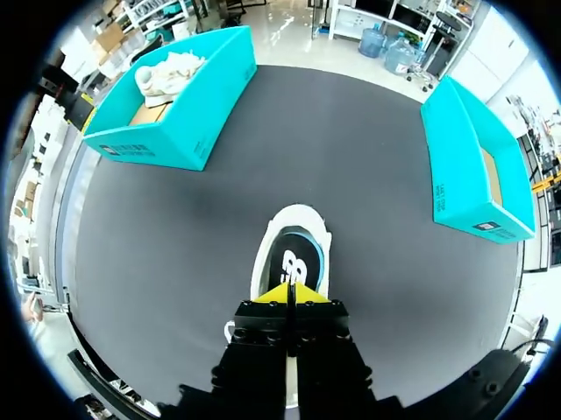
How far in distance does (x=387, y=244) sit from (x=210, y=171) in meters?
0.316

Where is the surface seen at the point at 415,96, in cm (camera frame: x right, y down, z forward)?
(130.3, -126.1, 131.7)

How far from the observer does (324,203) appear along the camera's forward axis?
276 mm

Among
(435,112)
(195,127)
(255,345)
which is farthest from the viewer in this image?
(435,112)

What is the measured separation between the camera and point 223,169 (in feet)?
0.949

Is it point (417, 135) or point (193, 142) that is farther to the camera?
point (417, 135)

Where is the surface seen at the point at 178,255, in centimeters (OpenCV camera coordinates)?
(-19.1, 6.6, 26.0)

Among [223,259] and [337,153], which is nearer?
[223,259]

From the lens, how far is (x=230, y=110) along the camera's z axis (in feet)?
1.027

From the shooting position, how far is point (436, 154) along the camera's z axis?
0.882 feet

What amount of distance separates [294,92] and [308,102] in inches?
1.75

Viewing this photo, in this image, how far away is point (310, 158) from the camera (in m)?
0.292

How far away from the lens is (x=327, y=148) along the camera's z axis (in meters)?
0.296

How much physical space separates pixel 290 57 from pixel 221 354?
2.216m

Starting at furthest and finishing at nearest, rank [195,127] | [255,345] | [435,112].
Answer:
[435,112] → [195,127] → [255,345]

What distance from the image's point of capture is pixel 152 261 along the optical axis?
257 millimetres

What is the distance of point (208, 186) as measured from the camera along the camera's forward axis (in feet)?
0.929

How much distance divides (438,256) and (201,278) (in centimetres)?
41.6

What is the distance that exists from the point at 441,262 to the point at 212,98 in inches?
19.55

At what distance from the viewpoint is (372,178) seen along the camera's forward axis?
0.935ft

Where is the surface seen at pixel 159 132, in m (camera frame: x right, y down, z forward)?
(-0.167, -0.104, 0.168)

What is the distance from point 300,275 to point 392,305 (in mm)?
189
